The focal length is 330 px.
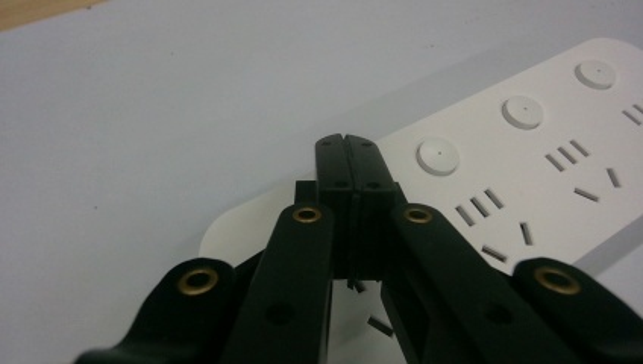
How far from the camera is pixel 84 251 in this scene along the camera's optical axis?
0.131 meters

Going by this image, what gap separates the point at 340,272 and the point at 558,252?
7.1 cm

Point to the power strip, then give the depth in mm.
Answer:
[531,166], 119 mm

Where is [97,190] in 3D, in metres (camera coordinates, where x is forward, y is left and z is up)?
(0.144, 0.099, -0.004)

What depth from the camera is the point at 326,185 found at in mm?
85

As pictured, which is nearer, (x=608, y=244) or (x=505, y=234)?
(x=505, y=234)

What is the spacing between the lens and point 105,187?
0.145 meters

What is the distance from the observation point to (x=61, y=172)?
0.148 metres

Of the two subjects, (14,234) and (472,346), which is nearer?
(472,346)

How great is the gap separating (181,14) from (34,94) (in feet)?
0.302

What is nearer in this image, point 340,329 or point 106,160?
point 340,329

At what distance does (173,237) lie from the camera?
134 mm

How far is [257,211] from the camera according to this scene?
10.8 cm

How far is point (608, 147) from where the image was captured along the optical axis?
12.2cm

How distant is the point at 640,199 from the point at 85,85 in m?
0.249

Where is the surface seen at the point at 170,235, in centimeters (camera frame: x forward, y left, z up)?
(13.5, 6.2, -2.2)

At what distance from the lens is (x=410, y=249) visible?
67 millimetres

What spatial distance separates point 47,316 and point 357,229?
121mm
